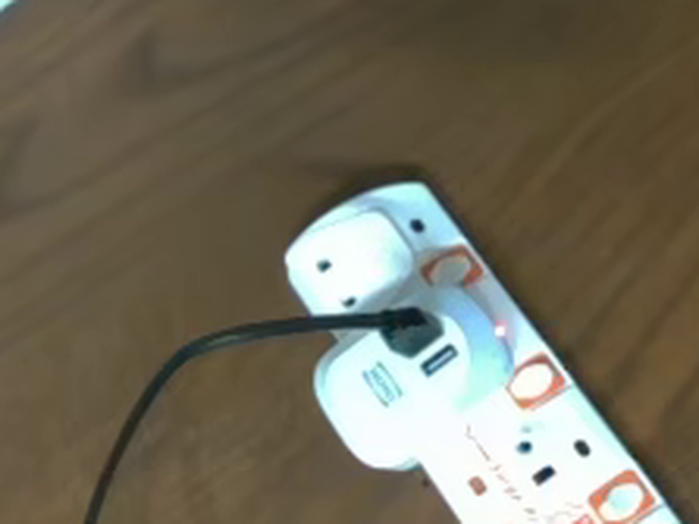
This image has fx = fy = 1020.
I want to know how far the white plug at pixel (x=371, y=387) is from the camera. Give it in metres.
roughly 0.364 metres
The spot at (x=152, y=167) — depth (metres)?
roughly 0.482 metres
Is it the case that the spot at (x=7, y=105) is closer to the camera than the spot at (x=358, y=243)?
no
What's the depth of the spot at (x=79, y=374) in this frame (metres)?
roughly 0.461 metres
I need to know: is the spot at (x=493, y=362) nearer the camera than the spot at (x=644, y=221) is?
yes
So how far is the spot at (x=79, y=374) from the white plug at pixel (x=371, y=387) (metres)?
roughly 0.163 metres
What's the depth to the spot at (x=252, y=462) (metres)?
roughly 0.429 metres
